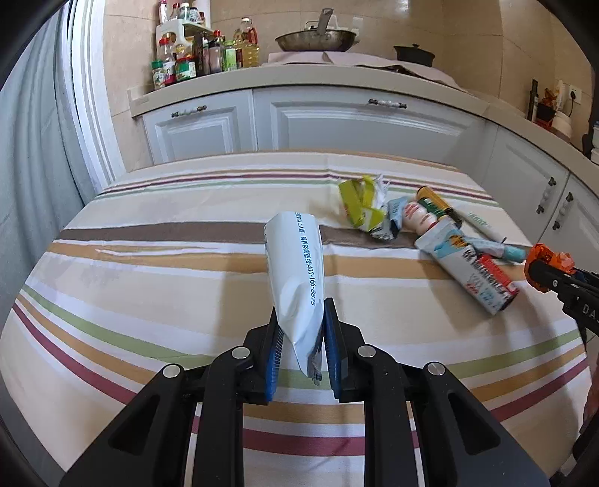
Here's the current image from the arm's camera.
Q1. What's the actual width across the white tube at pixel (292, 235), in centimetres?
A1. about 2.4cm

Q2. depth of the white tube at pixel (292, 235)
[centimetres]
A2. about 13.1cm

